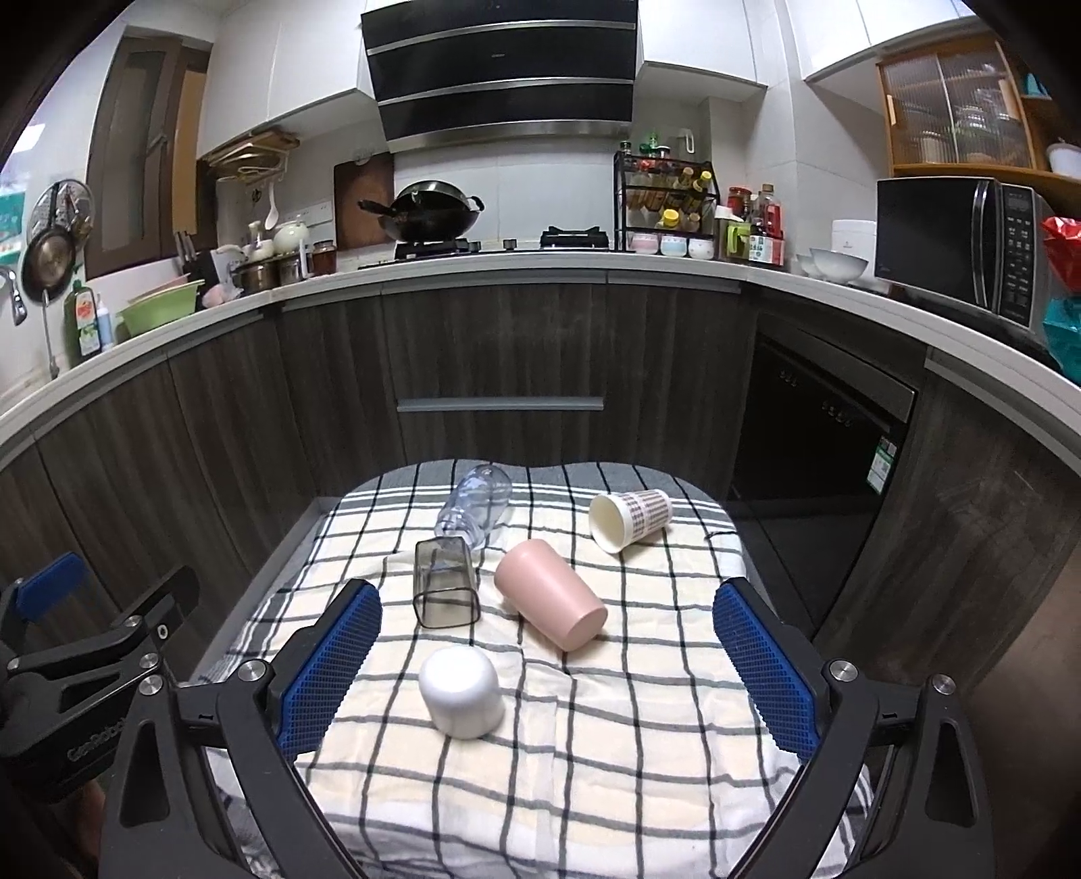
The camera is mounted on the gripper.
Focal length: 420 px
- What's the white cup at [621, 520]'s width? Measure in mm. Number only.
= 60
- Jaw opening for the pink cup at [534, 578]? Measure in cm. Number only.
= 6.7
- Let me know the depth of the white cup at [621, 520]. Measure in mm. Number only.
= 477
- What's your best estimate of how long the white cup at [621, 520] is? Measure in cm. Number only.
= 10.8
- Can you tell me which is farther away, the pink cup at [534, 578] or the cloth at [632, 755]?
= pink cup
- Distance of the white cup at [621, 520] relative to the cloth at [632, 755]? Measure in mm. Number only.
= 266
